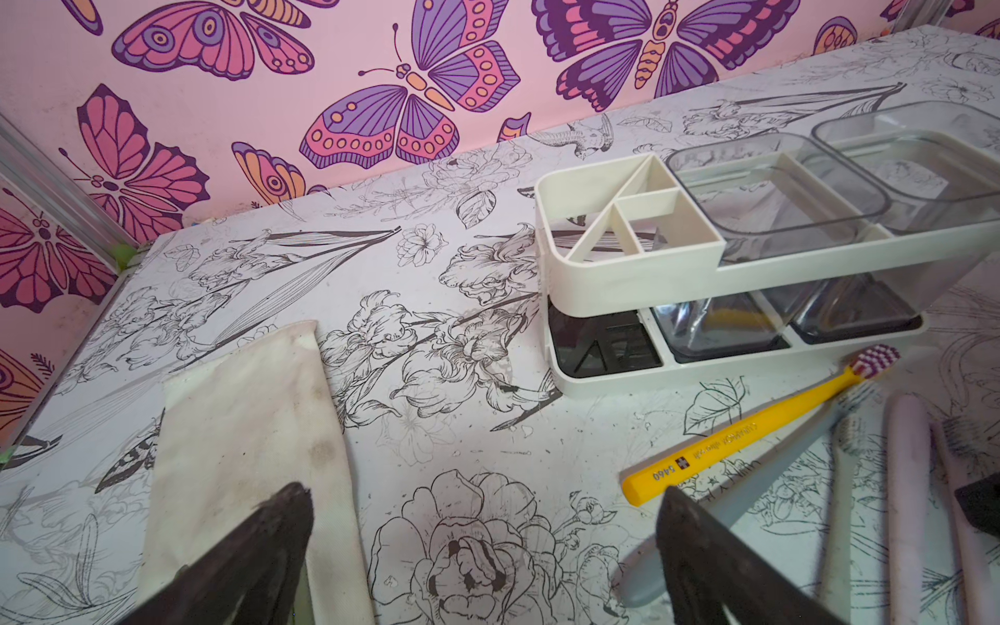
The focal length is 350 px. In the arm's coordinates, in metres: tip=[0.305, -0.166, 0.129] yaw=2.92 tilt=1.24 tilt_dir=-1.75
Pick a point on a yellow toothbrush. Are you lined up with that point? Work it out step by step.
Yellow toothbrush: at (647, 483)
Spot straight below the gripper: (517, 579)
Error right in the picture ~ 0.075 m
Error up in the picture ~ 0.036 m
Picture right, in the arm's axes = (cos(yaw), sin(yaw)) = (cos(2.92), sin(2.92)) = (-0.976, 0.220)
Picture up, in the arm's axes = (-sin(yaw), cos(yaw)) = (-0.220, -0.976)
Move = error right * picture right + error up * picture up = 0.075 * (-0.976, 0.220) + 0.036 * (-0.220, -0.976) = (-0.081, -0.019) m
Target = tip + move = (0.305, -0.166) + (-0.081, -0.019) = (0.224, -0.185) m
Distance to move = sqrt((-0.081)**2 + (-0.019)**2) = 0.083 m
Lined up (within 0.02 m)? 0.083 >= 0.02, so no
